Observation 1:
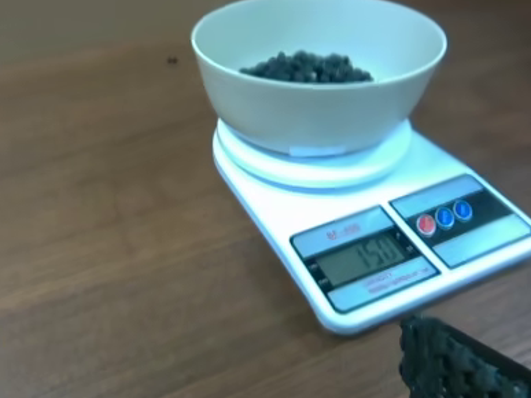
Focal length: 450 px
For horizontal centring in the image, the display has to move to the left.
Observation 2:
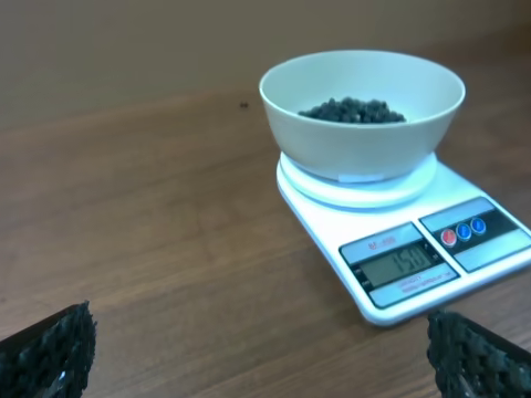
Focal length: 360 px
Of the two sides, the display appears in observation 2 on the right.
